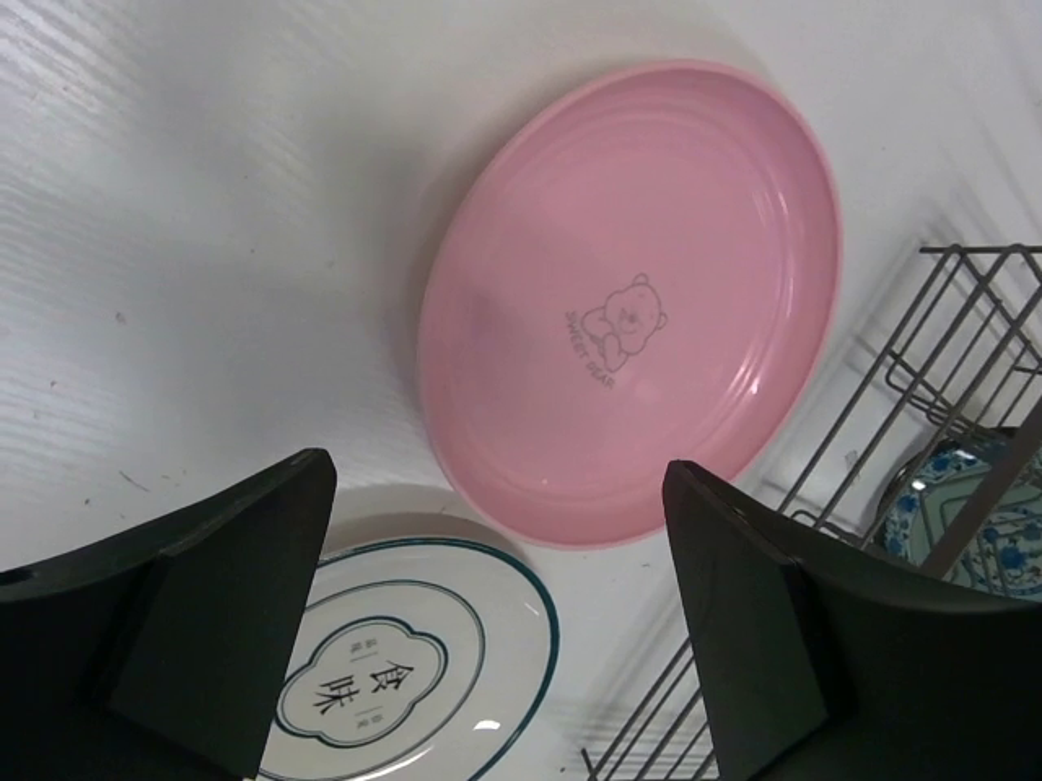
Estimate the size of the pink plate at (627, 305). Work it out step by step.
Physical size ≈ 19.2 cm
Opposite edges: (509, 527), (748, 77)
Size in the image = √((748 − 509)² + (527 − 77)²) = 510 px
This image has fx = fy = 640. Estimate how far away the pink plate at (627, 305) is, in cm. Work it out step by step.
Depth = focal length × physical size ÷ size in the image = 640 × 19.2 ÷ 510 = 24.1 cm
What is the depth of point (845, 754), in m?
0.070
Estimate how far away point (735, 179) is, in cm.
26.2
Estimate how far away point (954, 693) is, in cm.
5.4
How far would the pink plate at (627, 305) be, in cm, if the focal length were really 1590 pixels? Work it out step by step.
Depth = focal length × physical size ÷ size in the image = 1590 × 19.2 ÷ 510 = 59.9 cm
